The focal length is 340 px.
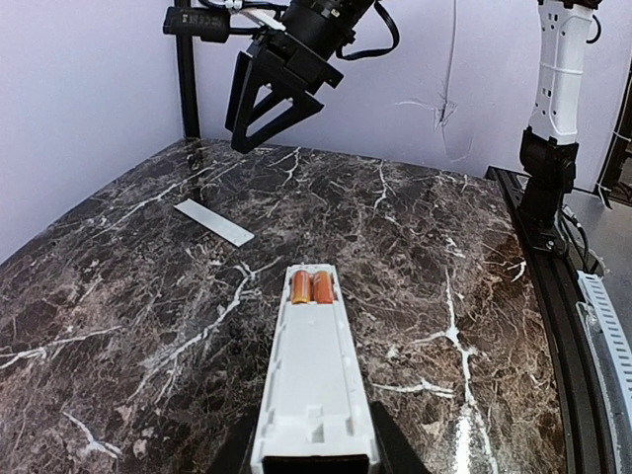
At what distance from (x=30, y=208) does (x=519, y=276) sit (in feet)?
2.39

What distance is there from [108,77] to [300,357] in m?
0.67

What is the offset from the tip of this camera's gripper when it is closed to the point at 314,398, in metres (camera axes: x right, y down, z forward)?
(-0.001, -0.011, -0.008)

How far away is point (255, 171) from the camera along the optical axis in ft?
1.93

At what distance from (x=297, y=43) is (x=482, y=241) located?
35.3 cm

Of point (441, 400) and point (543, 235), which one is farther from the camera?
point (543, 235)

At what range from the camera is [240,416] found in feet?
0.76

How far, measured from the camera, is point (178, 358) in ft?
0.89

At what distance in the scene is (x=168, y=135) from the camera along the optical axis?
0.75 metres

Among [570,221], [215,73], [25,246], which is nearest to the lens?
[25,246]

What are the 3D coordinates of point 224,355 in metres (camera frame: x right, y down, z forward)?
(-0.073, 0.103, 0.279)

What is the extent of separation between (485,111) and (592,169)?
30.0cm

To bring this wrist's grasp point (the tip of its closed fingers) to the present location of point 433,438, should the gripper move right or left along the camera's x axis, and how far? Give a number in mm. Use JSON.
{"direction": "right", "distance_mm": 93}

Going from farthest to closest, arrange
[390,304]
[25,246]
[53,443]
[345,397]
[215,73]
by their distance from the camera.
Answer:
1. [215,73]
2. [25,246]
3. [390,304]
4. [53,443]
5. [345,397]

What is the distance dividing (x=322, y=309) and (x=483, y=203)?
0.48 metres

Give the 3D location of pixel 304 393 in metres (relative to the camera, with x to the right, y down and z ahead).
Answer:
(-0.001, 0.043, 0.087)

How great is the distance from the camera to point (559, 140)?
0.35m

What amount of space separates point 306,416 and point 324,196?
45.4cm

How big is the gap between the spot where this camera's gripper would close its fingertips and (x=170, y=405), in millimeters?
197

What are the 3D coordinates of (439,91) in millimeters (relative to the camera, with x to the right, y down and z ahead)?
(270, -301, 613)

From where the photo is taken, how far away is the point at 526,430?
20.8 cm

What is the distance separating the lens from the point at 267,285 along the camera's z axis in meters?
0.35

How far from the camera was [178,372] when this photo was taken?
10.25 inches

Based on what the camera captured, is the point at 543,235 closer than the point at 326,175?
Yes

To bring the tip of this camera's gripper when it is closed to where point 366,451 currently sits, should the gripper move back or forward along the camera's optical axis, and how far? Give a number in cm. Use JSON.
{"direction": "back", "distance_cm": 2.8}

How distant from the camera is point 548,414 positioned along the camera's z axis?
8.50 inches

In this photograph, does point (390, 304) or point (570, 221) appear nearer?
point (390, 304)
